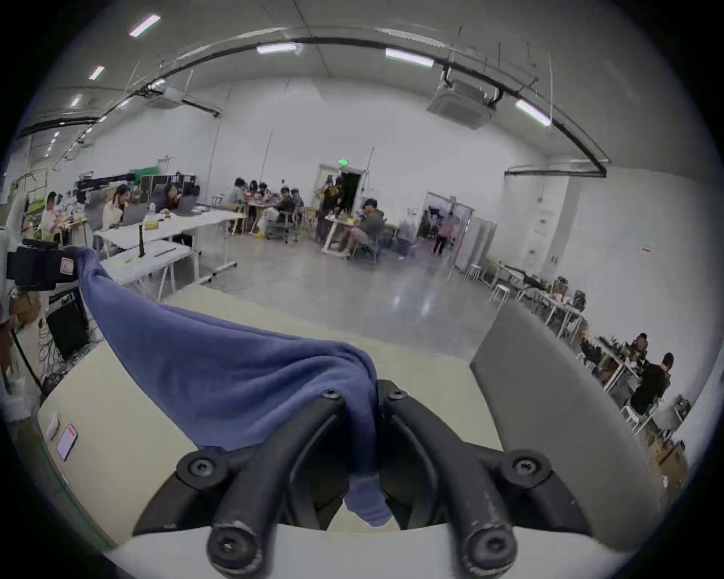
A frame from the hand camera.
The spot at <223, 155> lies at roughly 5.73 m from the camera.
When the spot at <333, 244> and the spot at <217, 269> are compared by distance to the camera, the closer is the spot at <217, 269>.
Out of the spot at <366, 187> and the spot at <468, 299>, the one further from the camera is the spot at <366, 187>.
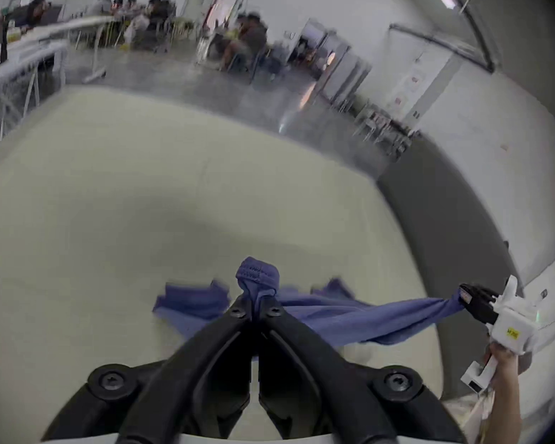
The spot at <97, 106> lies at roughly 0.50 m from the camera.
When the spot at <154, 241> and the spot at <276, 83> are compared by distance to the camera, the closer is the spot at <154, 241>.
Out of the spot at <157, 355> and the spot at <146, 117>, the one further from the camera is the spot at <146, 117>.
